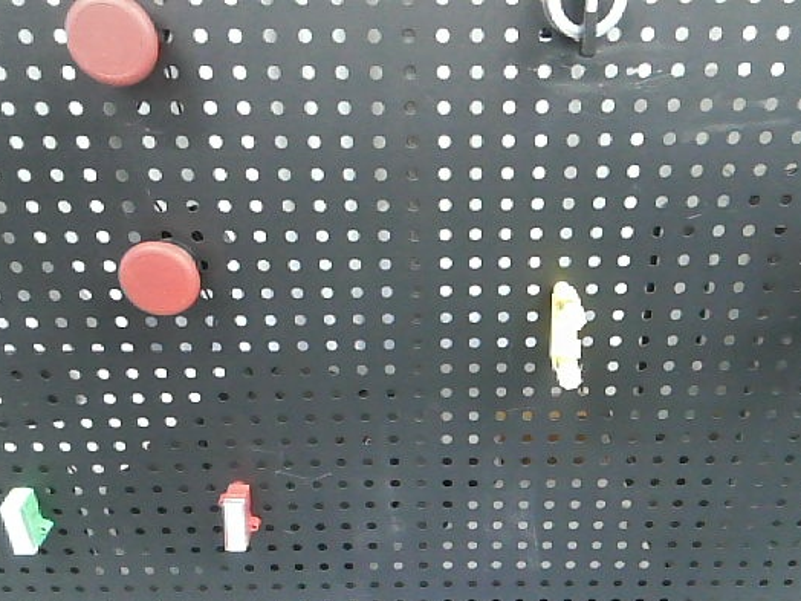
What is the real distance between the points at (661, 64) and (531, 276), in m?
0.119
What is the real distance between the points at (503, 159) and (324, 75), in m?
0.094
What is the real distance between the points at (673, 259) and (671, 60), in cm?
9.8
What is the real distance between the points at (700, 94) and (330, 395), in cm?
25.0
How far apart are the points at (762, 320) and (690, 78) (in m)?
0.138
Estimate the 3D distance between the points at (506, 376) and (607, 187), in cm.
11.8
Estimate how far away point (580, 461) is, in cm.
45.1
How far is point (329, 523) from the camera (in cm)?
47.0
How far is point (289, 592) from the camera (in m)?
0.495
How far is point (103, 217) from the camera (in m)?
0.383
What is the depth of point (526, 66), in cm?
35.4
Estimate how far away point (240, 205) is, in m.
0.380
